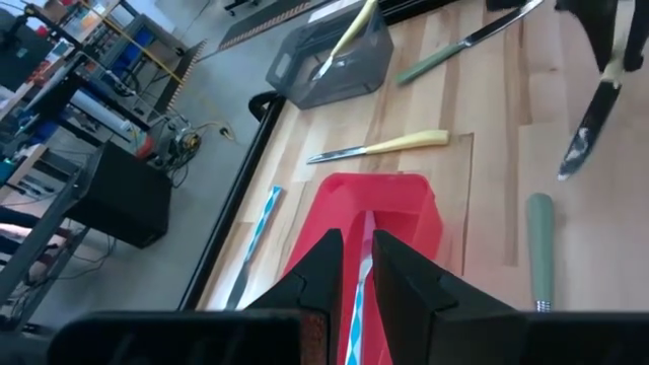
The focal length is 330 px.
> What's the distance from the claw tips to the blue striped handle seen at [357, 303]?
A: 16 inches B: 8 inches
B
> Compared with the jaws, is the blade seen at [582, 142] on the left or the right?
A: left B: right
B
> How far forward of the tool tip is the blade seen at [582, 142], along the tool axis?
A: 21 inches B: 7 inches C: 4 inches D: 12 inches
B
